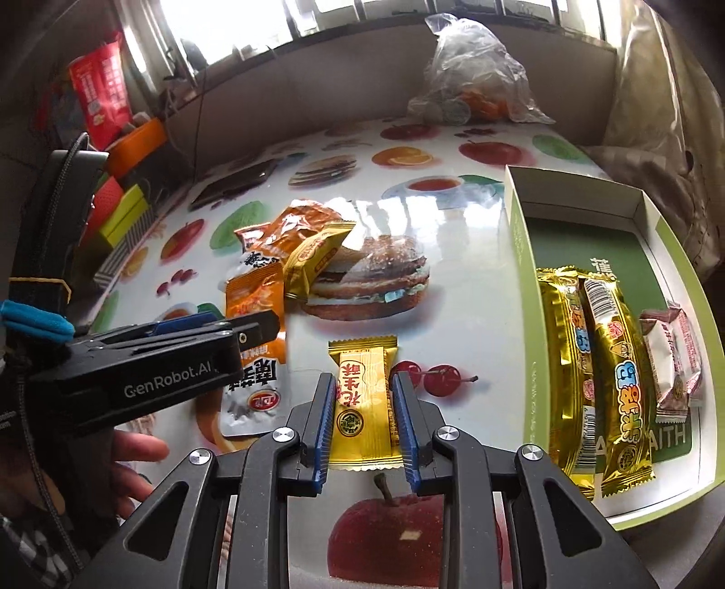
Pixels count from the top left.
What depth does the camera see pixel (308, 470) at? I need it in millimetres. That's 69 millimetres.
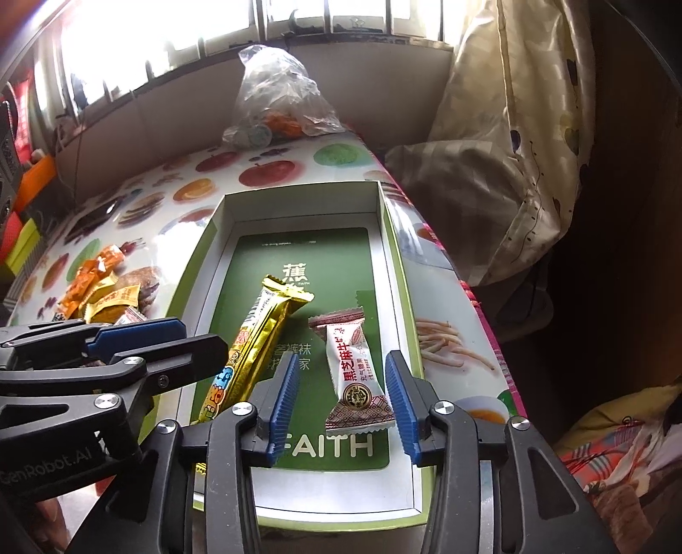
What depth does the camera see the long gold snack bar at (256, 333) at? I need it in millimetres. That's 142 millimetres.
